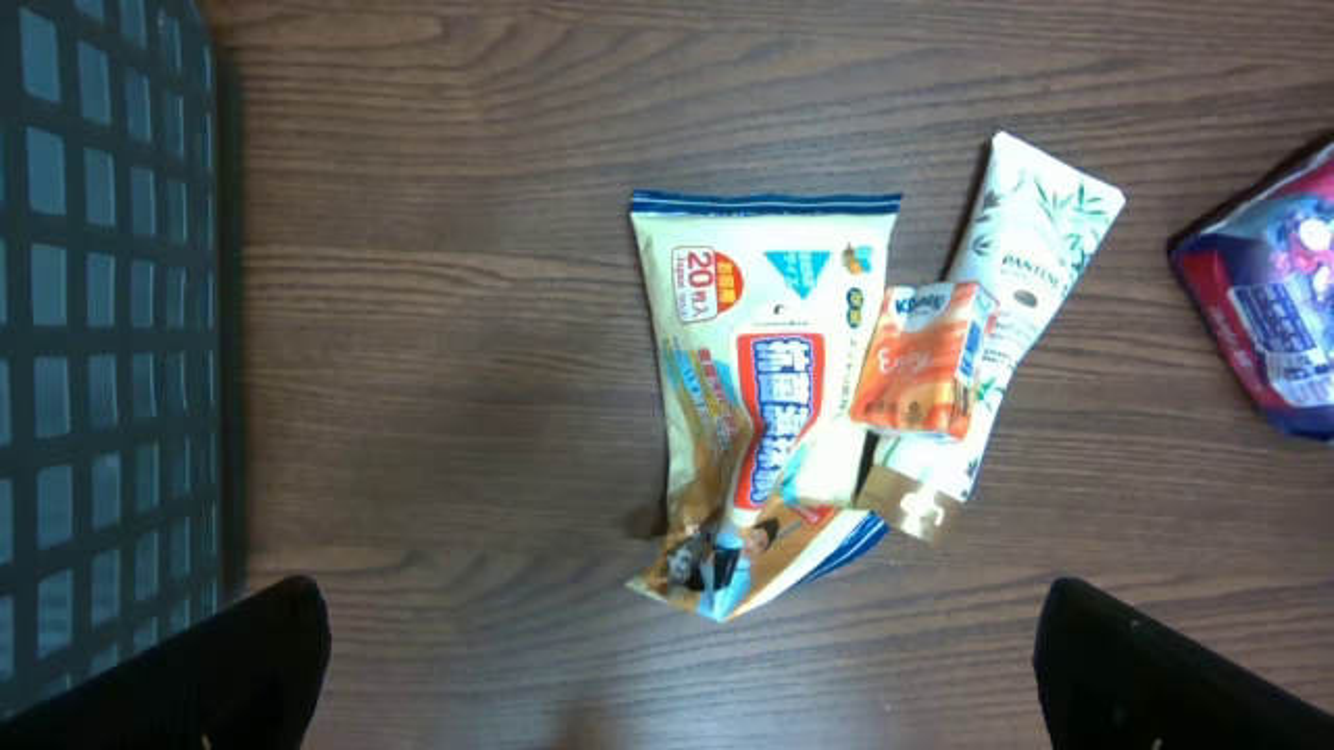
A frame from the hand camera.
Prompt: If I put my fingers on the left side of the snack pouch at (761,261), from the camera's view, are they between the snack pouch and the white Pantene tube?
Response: no

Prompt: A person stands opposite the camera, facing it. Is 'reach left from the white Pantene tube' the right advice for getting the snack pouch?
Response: no

